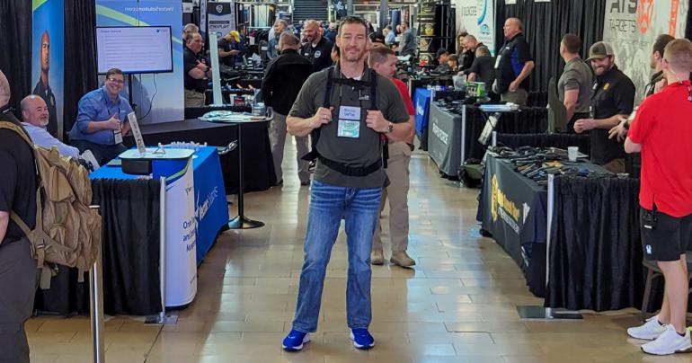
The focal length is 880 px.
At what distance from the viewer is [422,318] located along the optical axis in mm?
4980

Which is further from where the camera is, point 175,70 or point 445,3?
point 445,3

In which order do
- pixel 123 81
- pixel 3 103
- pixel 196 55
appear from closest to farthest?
1. pixel 3 103
2. pixel 123 81
3. pixel 196 55

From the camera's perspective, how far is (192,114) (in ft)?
28.2

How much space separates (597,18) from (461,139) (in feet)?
7.88

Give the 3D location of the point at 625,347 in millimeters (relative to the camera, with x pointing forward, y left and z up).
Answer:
(4535, -1442, -854)

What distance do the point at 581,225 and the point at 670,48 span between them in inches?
43.9

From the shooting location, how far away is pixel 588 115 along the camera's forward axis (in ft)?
24.1

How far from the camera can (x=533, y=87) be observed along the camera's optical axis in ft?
41.8

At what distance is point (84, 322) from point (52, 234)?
1.83m

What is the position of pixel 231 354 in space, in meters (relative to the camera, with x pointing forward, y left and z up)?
(4.39, 0.57, -0.86)

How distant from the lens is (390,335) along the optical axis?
468 centimetres

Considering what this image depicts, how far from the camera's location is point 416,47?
20.7 metres

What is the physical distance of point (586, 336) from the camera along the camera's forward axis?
4684 millimetres

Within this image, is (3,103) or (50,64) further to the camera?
(50,64)

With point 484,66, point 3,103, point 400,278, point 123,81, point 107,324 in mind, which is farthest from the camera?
point 484,66

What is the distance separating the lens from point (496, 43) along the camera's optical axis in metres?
15.0

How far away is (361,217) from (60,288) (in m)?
1.84

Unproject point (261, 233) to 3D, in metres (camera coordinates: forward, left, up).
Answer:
(7.02, 0.67, -0.41)

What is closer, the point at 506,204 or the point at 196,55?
the point at 506,204

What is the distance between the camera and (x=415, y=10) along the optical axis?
22.9 meters

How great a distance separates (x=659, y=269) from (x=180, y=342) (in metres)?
2.52

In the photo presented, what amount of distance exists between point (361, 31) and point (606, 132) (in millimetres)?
2975
